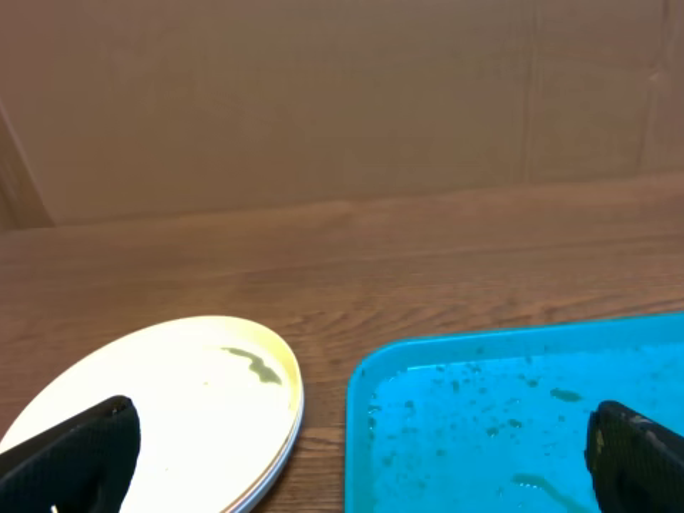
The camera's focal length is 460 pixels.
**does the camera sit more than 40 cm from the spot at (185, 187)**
yes

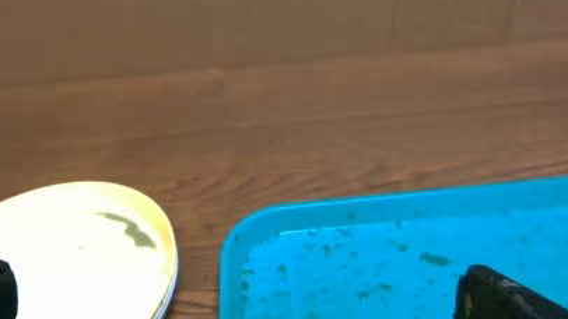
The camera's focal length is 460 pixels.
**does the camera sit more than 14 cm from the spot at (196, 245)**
yes

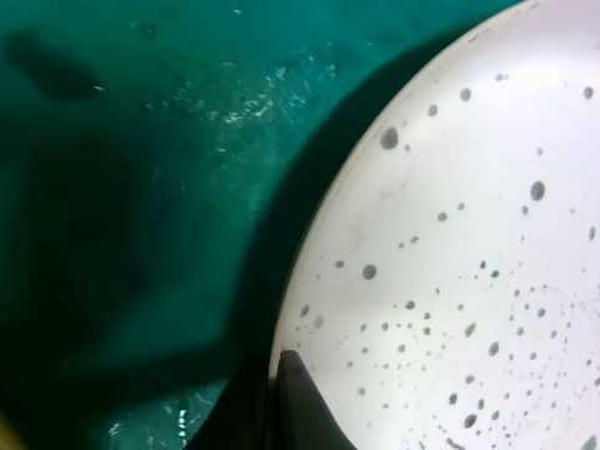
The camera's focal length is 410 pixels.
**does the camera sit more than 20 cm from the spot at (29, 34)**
no

